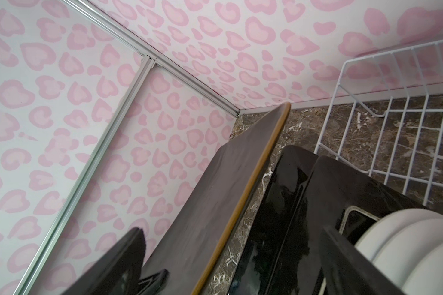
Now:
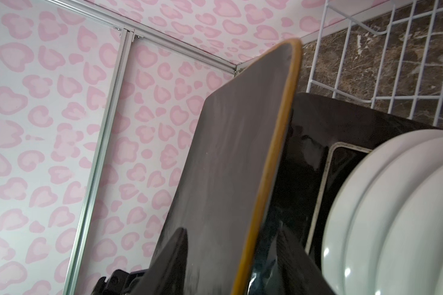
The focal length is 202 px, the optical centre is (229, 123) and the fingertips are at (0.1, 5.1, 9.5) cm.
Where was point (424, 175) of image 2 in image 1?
[427, 249]
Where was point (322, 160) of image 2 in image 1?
[338, 220]
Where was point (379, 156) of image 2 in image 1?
[387, 225]
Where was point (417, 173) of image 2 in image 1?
[421, 246]
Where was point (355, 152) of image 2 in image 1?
[365, 218]
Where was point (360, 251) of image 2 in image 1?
out of view
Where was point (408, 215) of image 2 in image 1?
[417, 281]
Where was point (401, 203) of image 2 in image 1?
[410, 269]
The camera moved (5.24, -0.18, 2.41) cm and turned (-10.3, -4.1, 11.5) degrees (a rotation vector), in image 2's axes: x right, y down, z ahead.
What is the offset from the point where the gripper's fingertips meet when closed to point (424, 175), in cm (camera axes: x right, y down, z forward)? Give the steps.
Match in image 1: (427, 249)
Lens distortion: small
With the camera's turn undone = (427, 249) rotated by (10.3, 4.1, -11.5) degrees = (459, 169)
Shift in x = 459 − 424 = 35 px
Pixels from centre = 459 − 229 = 230 px
Depth = (focal length × move right − pixels from centre × move ahead) ÷ shift = (202 × 5.24 − 230 × 2.41) ÷ 35 = (1058.48 − 554.3) ÷ 35 = 504.18 ÷ 35 = 14.4 cm
Right of the camera ≈ 13.9 cm
Down from the camera ≈ 3.5 cm
From the fingertips = (right, down, depth) − fingertips = (13.9, 3.5, 14.4) − (0.1, 5.1, 9.5) = (13.8, -1.6, 4.9) cm
Between the fingers? no
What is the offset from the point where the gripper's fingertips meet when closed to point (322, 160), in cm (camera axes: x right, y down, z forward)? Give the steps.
Match in image 1: (338, 220)
Lens distortion: small
With the camera's turn undone = (338, 220) rotated by (10.3, 4.1, -11.5) degrees = (364, 158)
Shift in x = 364 − 322 = 42 px
Pixels from centre = 364 − 229 = 135 px
Depth = (focal length × move right − pixels from centre × move ahead) ÷ shift = (202 × 5.24 − 135 × 2.41) ÷ 42 = (1058.48 − 325.35) ÷ 42 = 733.13 ÷ 42 = 17.5 cm
Right of the camera ≈ 8.0 cm
Down from the camera ≈ 3.0 cm
From the fingertips = (right, down, depth) − fingertips = (8.0, 3.0, 17.5) − (0.1, 5.1, 9.5) = (7.9, -2.1, 8.0) cm
Between the fingers? no
